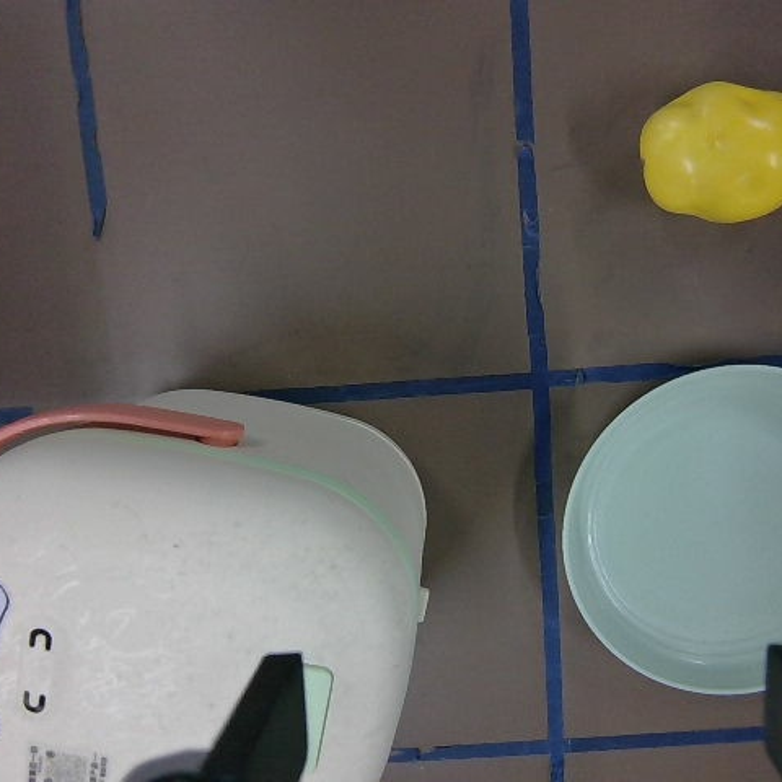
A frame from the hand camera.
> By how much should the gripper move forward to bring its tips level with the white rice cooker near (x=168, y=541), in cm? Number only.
11
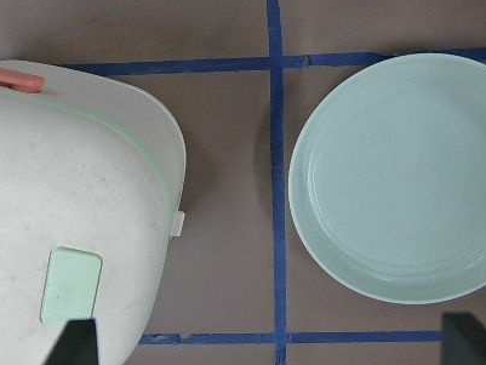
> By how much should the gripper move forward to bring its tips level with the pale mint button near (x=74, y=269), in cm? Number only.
12
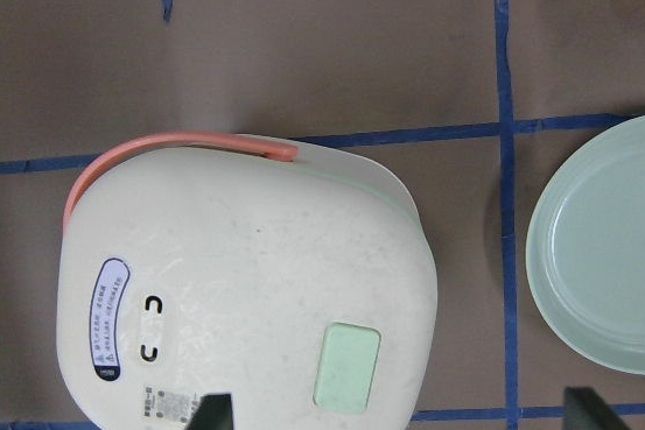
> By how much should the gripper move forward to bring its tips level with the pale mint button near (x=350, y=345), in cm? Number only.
9
